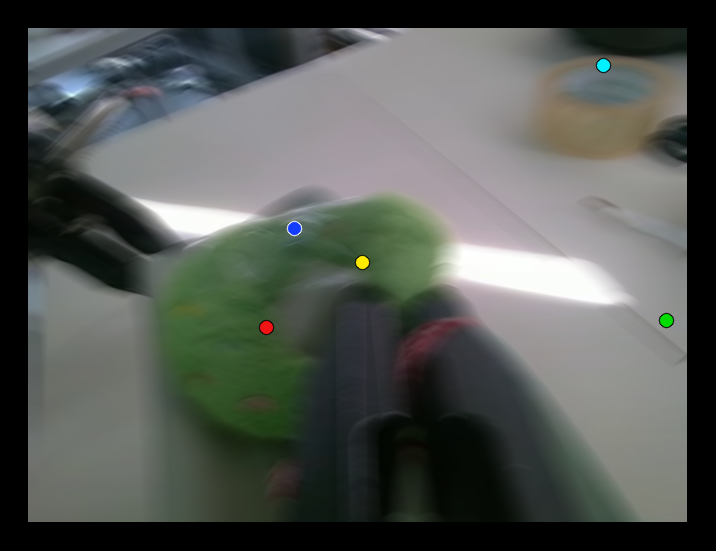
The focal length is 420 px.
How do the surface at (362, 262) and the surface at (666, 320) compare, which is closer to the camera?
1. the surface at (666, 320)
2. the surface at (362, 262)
2
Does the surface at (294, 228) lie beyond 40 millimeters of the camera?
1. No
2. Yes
2
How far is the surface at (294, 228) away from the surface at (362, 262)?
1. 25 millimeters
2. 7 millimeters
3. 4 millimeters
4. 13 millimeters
1
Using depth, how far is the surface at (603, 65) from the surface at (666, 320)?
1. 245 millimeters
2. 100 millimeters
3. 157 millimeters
1
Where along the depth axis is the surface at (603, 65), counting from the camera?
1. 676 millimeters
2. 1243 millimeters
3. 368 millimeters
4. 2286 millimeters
3
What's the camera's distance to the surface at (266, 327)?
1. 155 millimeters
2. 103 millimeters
2
